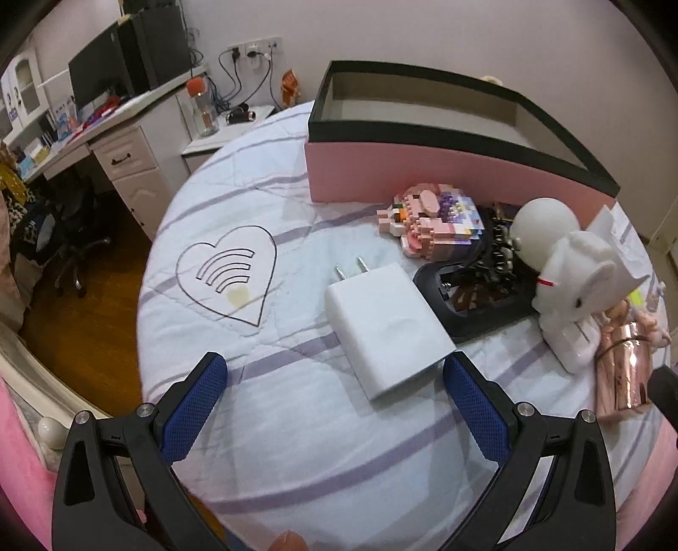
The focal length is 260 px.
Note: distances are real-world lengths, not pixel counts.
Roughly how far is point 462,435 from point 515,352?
0.174 feet

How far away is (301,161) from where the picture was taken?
0.659 feet

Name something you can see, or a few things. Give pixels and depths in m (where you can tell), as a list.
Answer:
- black tray (475,297): 0.118 m
- monitor (98,72)
- bottle (204,106): 0.761 m
- white plug charger (384,329): 0.101 m

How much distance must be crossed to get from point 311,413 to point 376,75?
372mm

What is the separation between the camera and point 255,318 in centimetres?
12.5

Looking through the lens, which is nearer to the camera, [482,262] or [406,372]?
[406,372]

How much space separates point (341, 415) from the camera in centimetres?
9.9

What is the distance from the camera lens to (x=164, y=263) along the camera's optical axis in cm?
14.7

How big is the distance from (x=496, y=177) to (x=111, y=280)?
5.274 feet

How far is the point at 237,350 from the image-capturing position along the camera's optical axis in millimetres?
115

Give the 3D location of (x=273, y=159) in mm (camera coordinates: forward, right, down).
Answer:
(205, -51, -103)

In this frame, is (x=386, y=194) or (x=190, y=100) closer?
(x=386, y=194)

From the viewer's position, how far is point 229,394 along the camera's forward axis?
0.104m

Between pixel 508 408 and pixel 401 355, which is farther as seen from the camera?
pixel 401 355

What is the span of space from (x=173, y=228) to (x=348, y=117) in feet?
0.701

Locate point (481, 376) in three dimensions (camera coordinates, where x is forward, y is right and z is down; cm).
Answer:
(8.3, 5.6, 3.7)

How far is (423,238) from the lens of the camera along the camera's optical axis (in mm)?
132

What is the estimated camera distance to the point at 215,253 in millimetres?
148
